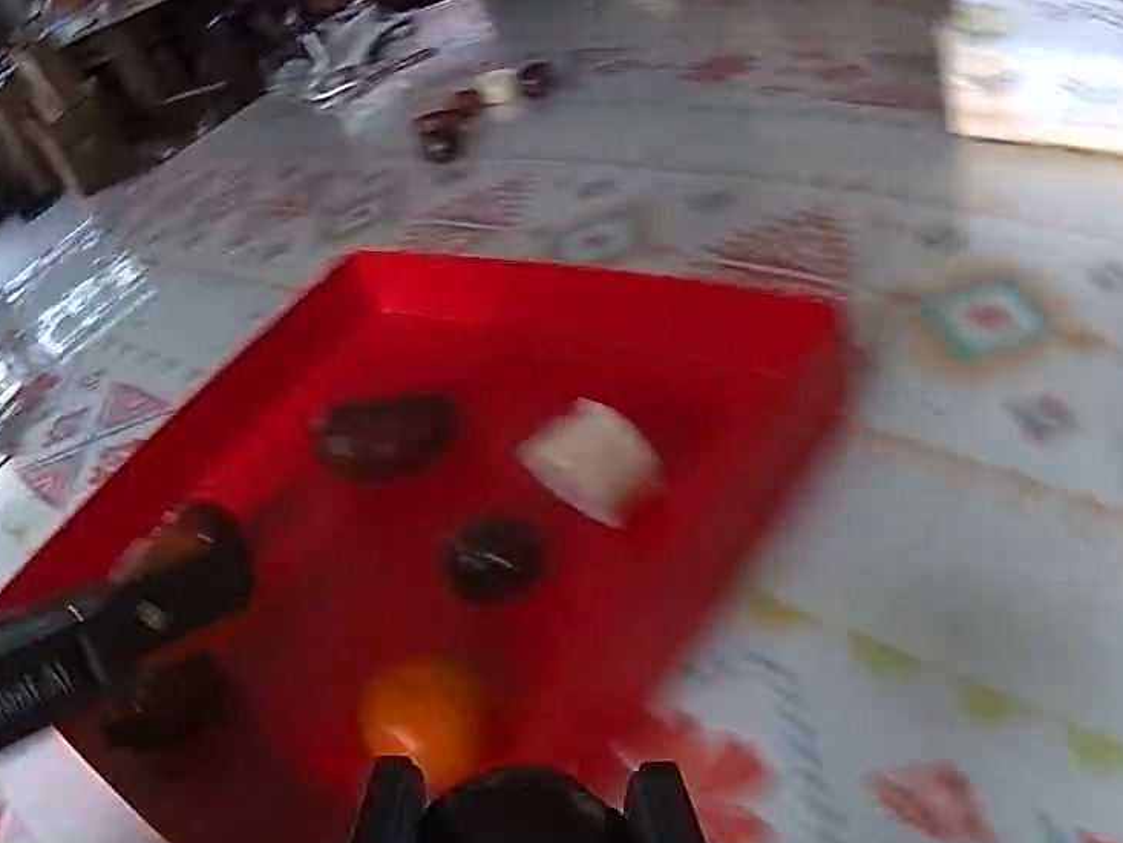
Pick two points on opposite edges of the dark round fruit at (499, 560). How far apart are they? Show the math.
True size: about 2.8 cm
Endpoints: (445, 560), (544, 560)
Size in the image = 544 - 445 = 99 px
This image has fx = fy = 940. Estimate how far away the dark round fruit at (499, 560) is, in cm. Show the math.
Depth = focal length * true size / size in the image = 940 * 2.8 / 99 = 26.6 cm
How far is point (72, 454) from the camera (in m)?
0.45
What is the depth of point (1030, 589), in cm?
22.0
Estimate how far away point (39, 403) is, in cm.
52.1
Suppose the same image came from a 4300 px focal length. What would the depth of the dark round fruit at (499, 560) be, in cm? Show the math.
Depth = focal length * true size / size in the image = 4300 * 2.8 / 99 = 121.6 cm
